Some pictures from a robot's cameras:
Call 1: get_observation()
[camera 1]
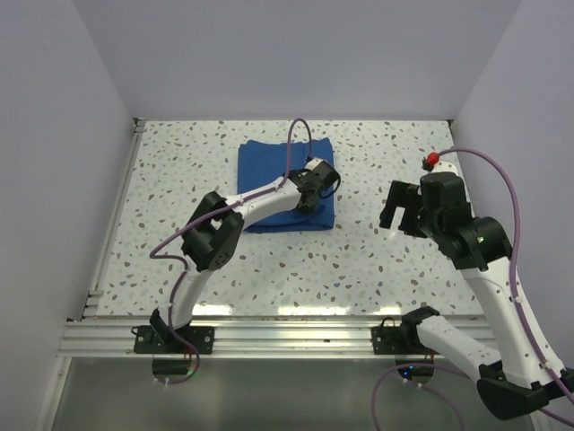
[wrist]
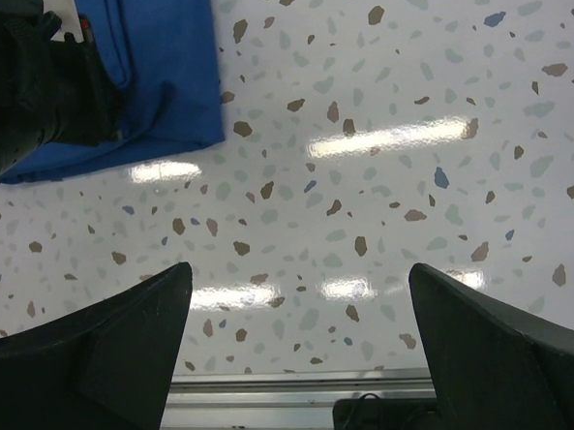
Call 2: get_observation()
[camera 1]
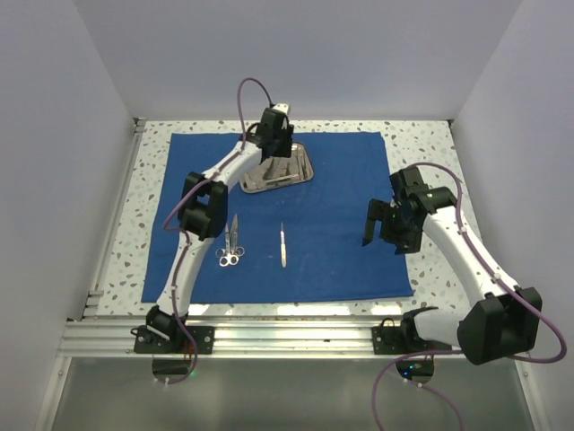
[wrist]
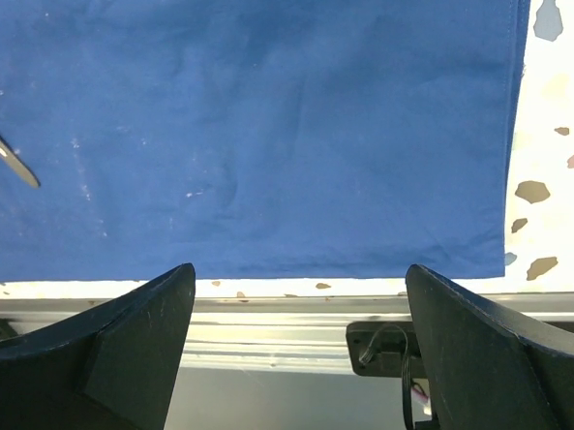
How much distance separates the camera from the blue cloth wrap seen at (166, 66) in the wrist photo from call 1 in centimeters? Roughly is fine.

Roughly 37 centimetres

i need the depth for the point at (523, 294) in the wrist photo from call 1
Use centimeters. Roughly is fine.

Roughly 35 centimetres

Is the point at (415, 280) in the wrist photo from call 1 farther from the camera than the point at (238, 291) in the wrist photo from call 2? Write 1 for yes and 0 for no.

0

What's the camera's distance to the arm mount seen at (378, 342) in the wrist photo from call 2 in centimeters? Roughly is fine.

Roughly 33 centimetres

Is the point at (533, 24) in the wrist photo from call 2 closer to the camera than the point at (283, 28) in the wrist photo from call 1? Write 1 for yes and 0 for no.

1

